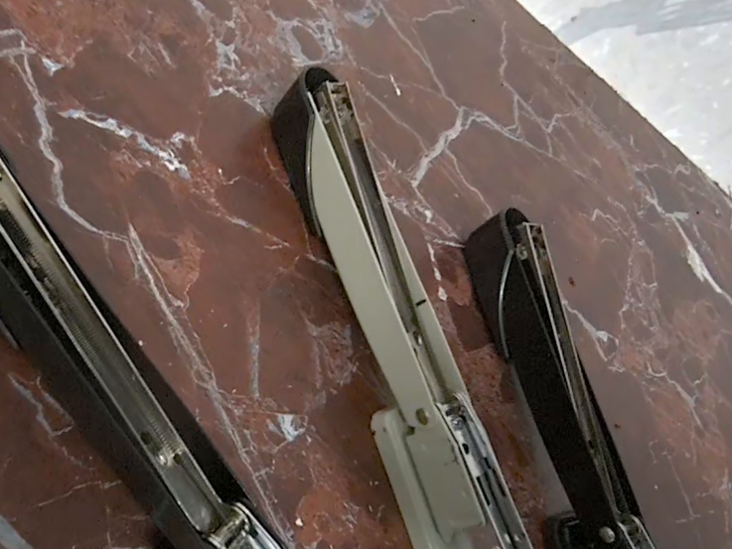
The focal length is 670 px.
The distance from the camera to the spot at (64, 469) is 19 cm.
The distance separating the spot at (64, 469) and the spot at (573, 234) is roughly 35 cm.
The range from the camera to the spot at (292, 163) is 30 cm.
